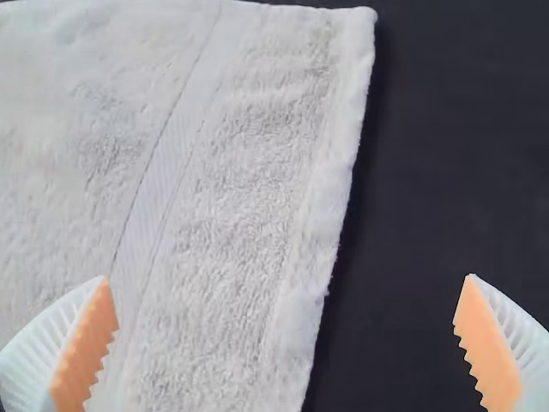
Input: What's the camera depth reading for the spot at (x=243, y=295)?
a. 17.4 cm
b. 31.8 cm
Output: a
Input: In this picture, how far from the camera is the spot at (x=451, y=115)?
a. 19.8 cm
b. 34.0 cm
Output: a
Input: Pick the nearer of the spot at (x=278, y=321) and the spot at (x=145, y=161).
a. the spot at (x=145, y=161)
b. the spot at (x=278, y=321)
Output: b
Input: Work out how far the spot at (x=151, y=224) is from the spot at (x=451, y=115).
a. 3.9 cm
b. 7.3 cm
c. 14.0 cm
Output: c
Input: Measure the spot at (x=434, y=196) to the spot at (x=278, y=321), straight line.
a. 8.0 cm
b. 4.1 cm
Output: a
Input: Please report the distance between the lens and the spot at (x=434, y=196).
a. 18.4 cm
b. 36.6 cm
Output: a
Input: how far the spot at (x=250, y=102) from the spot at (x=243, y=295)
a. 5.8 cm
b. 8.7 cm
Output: b
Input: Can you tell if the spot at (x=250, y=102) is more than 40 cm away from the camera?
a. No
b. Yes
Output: a
